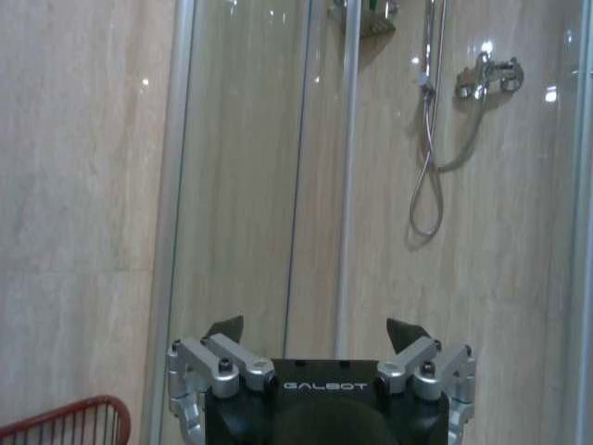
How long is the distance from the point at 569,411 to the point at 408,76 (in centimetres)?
97.1

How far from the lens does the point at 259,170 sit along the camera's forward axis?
55.8 centimetres

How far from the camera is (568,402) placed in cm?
85.1

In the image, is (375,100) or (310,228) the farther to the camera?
(375,100)

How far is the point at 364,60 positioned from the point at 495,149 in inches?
23.44

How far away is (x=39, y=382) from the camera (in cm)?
55.1

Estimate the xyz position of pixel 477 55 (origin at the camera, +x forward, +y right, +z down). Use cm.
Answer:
(107.5, 65.4, -46.2)

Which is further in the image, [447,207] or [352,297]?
[352,297]

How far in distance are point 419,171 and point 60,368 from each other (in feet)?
3.732

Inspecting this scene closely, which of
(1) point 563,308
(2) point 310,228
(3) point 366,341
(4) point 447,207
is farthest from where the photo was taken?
(3) point 366,341

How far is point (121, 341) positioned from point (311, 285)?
1.456 ft

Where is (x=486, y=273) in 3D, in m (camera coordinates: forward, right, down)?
(0.995, 0.634, 0.115)

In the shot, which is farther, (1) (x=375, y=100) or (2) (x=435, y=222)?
(1) (x=375, y=100)

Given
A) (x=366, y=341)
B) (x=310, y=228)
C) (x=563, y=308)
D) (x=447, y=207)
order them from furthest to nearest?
1. (x=366, y=341)
2. (x=447, y=207)
3. (x=563, y=308)
4. (x=310, y=228)

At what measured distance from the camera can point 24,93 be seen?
0.516 m

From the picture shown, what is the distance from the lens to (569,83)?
2.983 feet

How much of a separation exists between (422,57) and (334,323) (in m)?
1.018

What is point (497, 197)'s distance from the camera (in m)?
0.999

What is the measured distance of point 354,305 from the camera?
1243mm

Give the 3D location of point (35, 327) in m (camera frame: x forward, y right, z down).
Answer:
(0.544, -0.464, 0.135)

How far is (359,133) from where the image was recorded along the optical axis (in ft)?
4.285

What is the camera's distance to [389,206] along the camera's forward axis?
1.202 metres

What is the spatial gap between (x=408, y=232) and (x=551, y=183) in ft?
1.459
